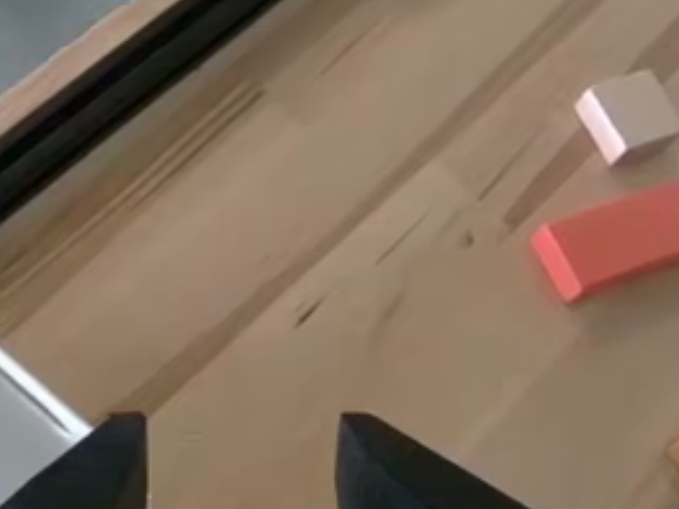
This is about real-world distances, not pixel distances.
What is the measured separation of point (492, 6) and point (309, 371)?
190 mm

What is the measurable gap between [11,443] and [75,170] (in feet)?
0.367

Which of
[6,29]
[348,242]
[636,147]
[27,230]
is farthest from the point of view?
[6,29]

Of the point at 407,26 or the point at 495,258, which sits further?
the point at 407,26

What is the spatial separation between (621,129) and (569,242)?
59 mm

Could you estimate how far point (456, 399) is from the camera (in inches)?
12.63

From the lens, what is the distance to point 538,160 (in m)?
0.369

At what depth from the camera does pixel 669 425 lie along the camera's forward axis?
334 mm

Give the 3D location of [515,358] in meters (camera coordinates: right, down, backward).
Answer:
(0.065, 0.040, -0.332)

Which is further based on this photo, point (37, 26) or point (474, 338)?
point (37, 26)

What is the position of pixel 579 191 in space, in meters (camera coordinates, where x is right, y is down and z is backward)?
(0.096, -0.025, -0.367)

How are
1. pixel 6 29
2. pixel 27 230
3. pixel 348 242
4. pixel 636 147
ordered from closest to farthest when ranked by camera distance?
pixel 27 230 → pixel 348 242 → pixel 636 147 → pixel 6 29

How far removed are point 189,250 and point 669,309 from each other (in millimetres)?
189

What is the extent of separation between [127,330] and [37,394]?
0.094 m

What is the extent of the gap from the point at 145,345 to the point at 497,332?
0.135m

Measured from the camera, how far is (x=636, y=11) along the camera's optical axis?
16.14 inches

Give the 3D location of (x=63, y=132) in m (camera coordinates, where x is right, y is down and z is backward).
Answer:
(-0.107, -0.048, -0.315)

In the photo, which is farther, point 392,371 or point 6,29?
point 6,29

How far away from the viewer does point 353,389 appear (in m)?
0.314

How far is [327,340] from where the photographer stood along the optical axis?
1.048ft

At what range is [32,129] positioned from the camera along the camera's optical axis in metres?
0.312

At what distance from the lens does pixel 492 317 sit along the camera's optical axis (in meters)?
0.337

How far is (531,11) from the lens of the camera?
1.308ft
